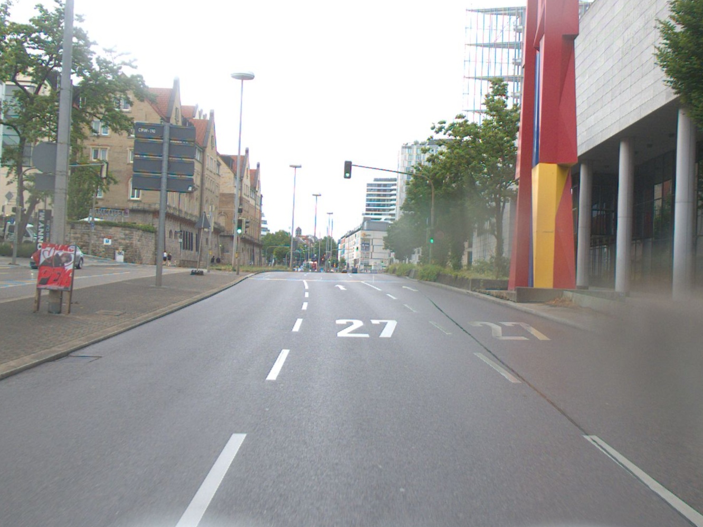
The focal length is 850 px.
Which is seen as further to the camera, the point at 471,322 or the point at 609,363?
the point at 471,322

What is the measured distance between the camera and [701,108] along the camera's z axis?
575 inches

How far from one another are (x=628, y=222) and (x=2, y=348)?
31828 millimetres

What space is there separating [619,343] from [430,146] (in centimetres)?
3074

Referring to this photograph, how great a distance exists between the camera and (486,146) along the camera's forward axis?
41.5 meters

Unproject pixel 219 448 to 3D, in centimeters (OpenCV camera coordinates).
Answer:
(-103, 138, 675)

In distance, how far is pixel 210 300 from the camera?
2481cm

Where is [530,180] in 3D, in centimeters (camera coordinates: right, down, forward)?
(658, -290, 3096)

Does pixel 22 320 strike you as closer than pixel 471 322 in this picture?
Yes

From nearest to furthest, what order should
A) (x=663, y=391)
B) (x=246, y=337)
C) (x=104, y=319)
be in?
(x=663, y=391), (x=246, y=337), (x=104, y=319)

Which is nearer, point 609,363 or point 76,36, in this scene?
point 609,363

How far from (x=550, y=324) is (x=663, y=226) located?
25.9m

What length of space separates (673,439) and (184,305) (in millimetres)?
16246

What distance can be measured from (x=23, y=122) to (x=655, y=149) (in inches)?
1728

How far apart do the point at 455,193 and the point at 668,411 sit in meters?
47.3

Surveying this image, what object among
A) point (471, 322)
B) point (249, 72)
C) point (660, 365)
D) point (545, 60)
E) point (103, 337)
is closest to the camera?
point (660, 365)

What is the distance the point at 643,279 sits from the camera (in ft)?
148

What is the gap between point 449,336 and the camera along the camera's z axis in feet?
51.5

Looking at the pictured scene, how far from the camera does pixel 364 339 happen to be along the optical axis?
15.0 metres

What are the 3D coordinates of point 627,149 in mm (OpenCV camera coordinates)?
(12652, -4976, 38383)

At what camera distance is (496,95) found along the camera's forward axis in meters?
43.7

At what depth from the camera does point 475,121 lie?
43.4m

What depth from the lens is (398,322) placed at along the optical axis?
18.8m
